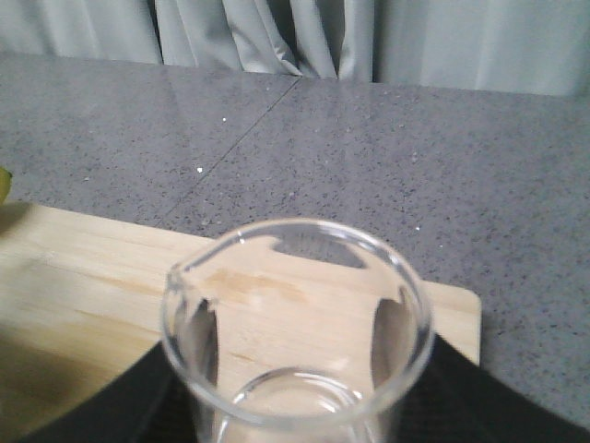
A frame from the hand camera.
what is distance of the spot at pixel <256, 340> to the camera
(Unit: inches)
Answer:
Roughly 4.6 in.
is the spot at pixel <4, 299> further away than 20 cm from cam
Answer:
Yep.
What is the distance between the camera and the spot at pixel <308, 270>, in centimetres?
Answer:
Roughly 10.6 cm.
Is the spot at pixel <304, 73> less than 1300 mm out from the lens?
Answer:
Yep.
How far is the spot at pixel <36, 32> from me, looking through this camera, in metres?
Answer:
Roughly 0.663 m.
